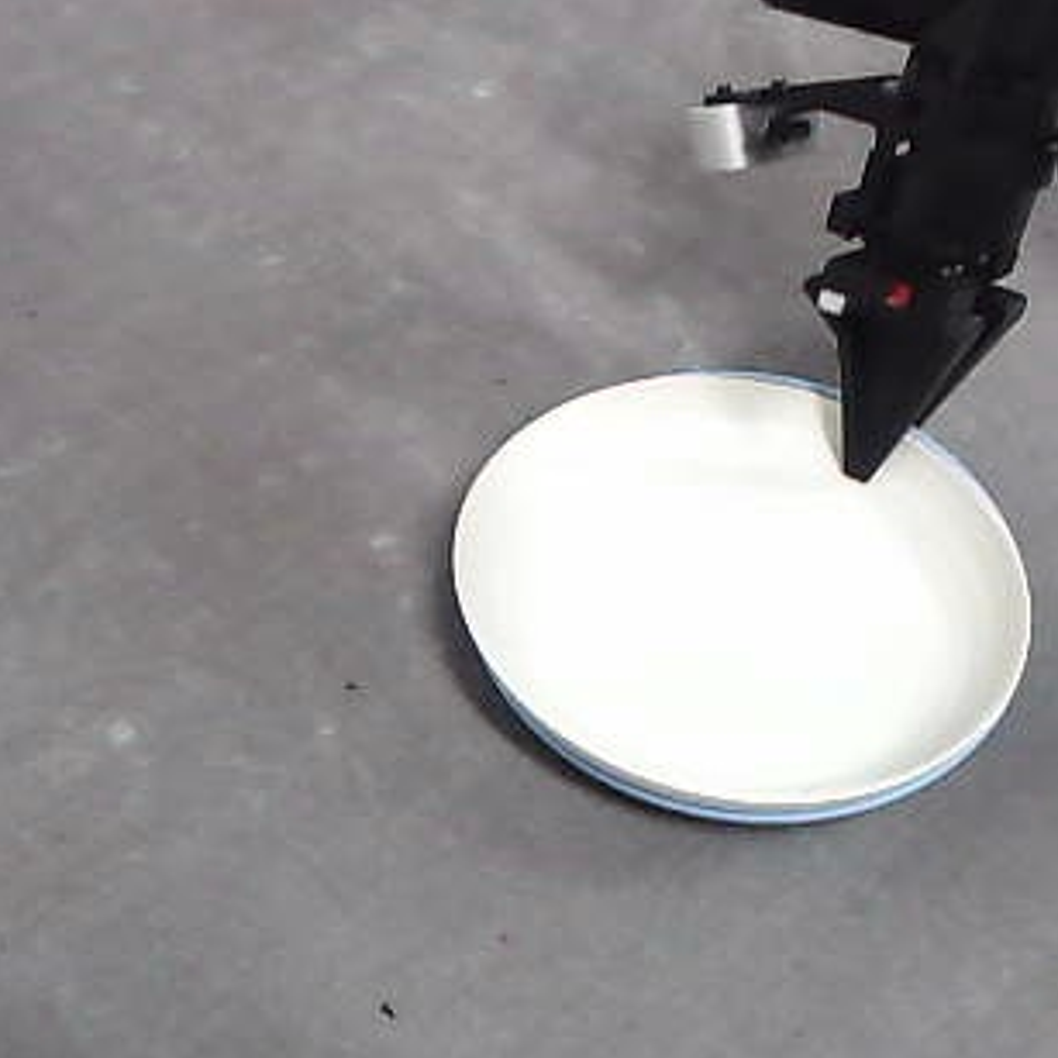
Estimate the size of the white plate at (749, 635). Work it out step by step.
Real size ≈ 20.4 cm
Edges: (460, 597), (1028, 597)
Apparent size = 1028 − 460 = 568 px
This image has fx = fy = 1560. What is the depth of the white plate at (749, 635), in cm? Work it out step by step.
Distance from the camera = focal length × real size ÷ apparent size = 1560 × 20.4 ÷ 568 = 56.0 cm
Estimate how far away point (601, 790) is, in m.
0.527
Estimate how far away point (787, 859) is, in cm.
51.3
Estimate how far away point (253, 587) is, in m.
0.576
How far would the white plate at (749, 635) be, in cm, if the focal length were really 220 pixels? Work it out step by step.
Distance from the camera = focal length × real size ÷ apparent size = 220 × 20.4 ÷ 568 = 7.9 cm
